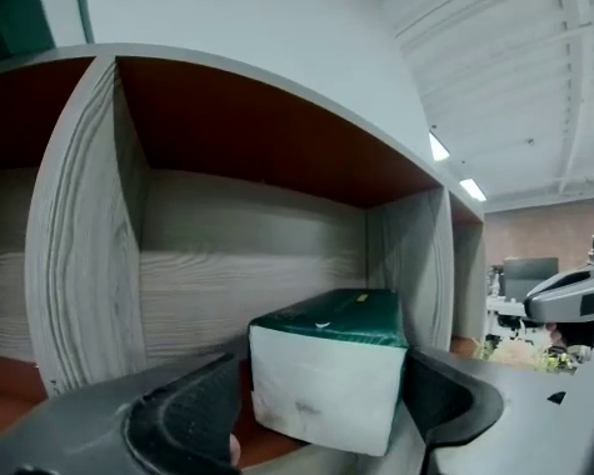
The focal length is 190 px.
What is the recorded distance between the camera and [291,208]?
245 mm

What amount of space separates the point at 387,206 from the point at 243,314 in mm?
248

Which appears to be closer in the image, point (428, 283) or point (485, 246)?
point (428, 283)

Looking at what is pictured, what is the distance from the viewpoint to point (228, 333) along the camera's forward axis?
189mm

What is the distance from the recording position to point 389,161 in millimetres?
163

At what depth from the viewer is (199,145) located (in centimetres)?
14.8

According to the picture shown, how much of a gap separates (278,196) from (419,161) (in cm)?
16.5

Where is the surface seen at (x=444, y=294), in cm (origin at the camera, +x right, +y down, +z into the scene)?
(17.2, 6.3, 17.5)

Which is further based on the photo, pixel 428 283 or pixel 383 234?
pixel 383 234

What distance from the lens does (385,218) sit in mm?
269

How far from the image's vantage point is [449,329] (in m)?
0.16

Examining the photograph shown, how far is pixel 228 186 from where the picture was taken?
0.692 feet

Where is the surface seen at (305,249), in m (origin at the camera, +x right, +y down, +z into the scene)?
(0.011, 0.015, 0.248)

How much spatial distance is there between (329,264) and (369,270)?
3.09 inches

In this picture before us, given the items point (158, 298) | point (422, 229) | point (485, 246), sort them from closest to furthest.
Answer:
point (158, 298) < point (422, 229) < point (485, 246)

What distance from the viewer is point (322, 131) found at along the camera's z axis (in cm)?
13.3

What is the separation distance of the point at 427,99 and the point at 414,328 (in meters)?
2.39

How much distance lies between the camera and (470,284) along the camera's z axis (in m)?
0.31

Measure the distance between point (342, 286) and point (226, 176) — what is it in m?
0.21

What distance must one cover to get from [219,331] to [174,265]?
3.33 inches

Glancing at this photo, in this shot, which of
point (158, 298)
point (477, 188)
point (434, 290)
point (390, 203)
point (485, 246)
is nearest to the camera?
point (158, 298)

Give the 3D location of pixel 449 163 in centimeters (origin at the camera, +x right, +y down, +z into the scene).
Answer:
(246.5, -131.4, 248.6)

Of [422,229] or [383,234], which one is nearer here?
[422,229]
